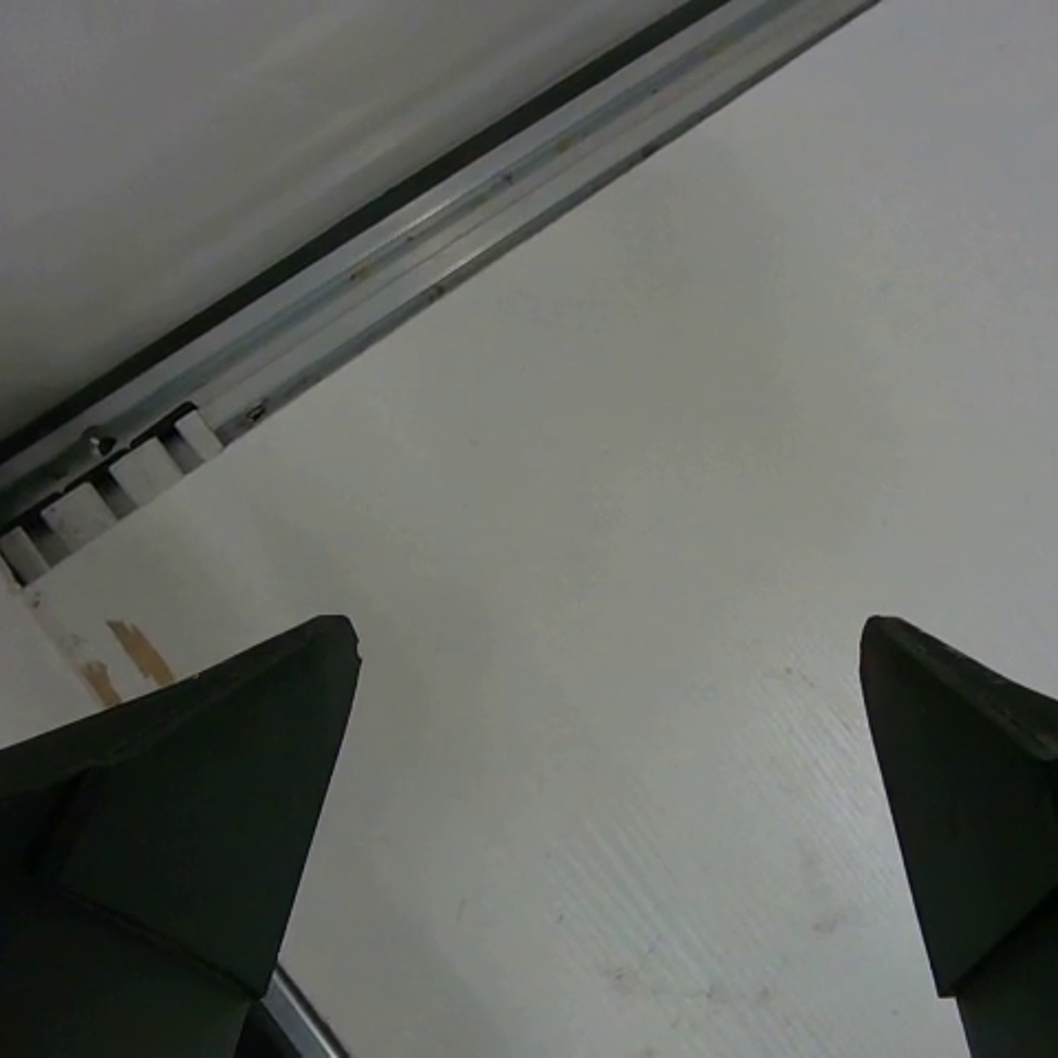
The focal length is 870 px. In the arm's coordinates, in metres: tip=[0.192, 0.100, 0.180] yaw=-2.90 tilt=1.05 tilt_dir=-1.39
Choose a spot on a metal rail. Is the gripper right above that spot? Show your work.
Metal rail: pixel (386, 265)
Where the gripper would land: (587, 657)
Gap right in the image ≈ -0.082 m
Gap up in the image ≈ 0.156 m
Image right, in the arm's axes = (cos(yaw), sin(yaw)) = (cos(-2.90), sin(-2.90)) = (-0.971, -0.239)
Image up, in the arm's axes = (-sin(yaw), cos(yaw)) = (0.239, -0.971)
Move = gap right × image right + gap up × image up = -0.082 × (-0.971, -0.239) + 0.156 × (0.239, -0.971) = (0.117, -0.132) m
Target = tip + move = (0.192, 0.100) + (0.117, -0.132) = (0.309, -0.032) m
Length of the move = √(0.117² + (-0.132)²) = 0.176 m
Lined up (within 0.02 m)? 0.176 ≥ 0.02, so no
